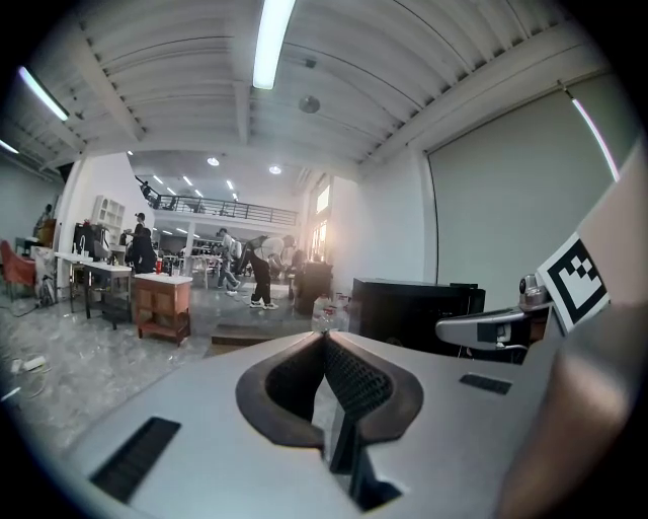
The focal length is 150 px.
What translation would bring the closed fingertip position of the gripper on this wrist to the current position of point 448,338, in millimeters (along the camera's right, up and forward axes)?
(133, -38, 24)

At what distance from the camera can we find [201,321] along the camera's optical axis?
1964mm

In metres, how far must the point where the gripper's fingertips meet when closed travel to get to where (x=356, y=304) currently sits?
0.454

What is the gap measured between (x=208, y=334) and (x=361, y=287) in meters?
2.393

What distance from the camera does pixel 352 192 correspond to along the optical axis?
3.335m

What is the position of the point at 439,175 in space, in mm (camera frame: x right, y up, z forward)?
(1521, 1074, 1578)

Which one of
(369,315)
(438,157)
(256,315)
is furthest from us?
(256,315)

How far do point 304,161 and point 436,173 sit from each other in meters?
2.139

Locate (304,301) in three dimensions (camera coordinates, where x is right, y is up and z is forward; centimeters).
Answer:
(-37.5, -84.9, 289.5)

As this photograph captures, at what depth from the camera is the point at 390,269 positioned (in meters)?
2.076

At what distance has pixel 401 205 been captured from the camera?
1.950 meters

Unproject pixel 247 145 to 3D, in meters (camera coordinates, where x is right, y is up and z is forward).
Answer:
(-1.263, 1.872, 2.056)

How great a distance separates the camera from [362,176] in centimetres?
291.5

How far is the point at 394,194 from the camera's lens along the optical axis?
2095 mm

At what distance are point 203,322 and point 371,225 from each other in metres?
3.232

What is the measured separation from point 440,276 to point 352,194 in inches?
100.61

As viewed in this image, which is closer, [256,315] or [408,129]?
[408,129]

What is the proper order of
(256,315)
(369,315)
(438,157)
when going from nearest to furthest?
(369,315) → (438,157) → (256,315)

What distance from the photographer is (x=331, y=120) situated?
1824 mm

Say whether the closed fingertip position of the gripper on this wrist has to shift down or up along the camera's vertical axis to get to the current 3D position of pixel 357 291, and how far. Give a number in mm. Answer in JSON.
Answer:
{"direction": "down", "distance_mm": 66}

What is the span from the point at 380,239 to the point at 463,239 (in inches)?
47.08

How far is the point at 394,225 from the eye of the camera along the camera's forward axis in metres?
2.070

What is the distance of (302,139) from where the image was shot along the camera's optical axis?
2.262 meters

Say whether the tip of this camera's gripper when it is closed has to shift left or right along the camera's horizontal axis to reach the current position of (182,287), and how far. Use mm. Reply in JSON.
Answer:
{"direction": "left", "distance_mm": 1973}

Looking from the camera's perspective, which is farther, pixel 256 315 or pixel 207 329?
pixel 256 315

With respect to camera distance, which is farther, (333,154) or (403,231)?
(333,154)

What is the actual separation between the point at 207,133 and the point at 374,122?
8.882 ft
